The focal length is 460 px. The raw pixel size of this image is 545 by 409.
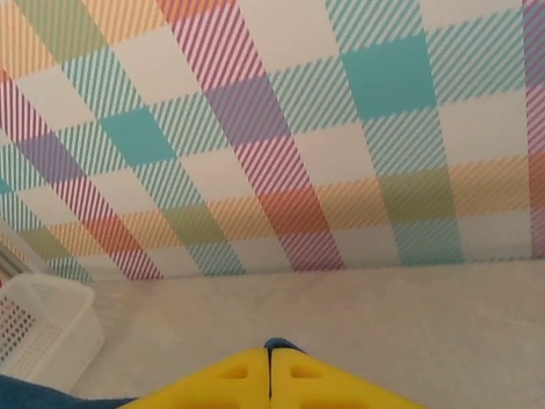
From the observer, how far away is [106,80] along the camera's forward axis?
0.58 m

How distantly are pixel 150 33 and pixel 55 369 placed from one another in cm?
50.7

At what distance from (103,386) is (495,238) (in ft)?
2.06

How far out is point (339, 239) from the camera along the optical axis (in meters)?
0.69

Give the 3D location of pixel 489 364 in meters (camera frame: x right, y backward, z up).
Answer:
(0.253, -0.534, -0.187)

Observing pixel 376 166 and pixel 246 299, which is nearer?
pixel 376 166

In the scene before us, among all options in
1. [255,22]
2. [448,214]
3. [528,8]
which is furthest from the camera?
[448,214]

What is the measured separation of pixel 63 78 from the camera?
590 mm

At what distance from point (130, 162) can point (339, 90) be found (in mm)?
332

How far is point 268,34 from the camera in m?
0.49

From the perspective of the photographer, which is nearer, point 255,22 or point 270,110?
point 255,22

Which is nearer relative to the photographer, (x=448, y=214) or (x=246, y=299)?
(x=448, y=214)

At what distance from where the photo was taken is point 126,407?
0.07 metres

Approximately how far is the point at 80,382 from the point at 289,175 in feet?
1.60

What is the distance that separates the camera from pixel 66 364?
0.70 metres

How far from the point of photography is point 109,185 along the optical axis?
0.72 m

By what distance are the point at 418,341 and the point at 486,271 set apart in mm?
140

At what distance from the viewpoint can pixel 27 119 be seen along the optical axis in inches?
25.82

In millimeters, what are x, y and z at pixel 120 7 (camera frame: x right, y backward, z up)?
(-172, -505, 222)

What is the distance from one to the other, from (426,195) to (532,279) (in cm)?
17.5

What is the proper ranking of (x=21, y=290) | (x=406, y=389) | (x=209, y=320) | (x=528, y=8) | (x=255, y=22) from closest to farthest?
(x=528, y=8), (x=255, y=22), (x=406, y=389), (x=209, y=320), (x=21, y=290)

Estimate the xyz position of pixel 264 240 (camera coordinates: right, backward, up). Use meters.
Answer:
(-0.012, -0.728, -0.057)

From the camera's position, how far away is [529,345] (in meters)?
0.53
